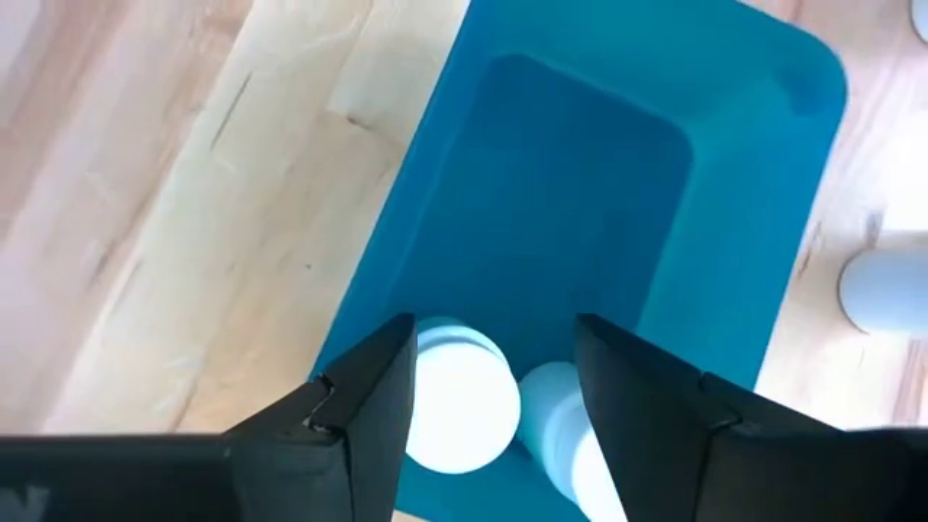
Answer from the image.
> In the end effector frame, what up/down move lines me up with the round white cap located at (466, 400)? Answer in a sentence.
You need 22 millimeters down.
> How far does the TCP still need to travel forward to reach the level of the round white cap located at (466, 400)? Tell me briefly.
6 millimeters.
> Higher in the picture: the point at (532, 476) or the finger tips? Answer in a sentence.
In the picture, the finger tips appear higher than the point at (532, 476).
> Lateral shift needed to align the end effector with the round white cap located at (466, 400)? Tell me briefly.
Best guess: 9 millimeters left.
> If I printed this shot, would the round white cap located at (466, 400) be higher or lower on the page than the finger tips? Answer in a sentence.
In the shot, the round white cap located at (466, 400) appears lower than the finger tips.
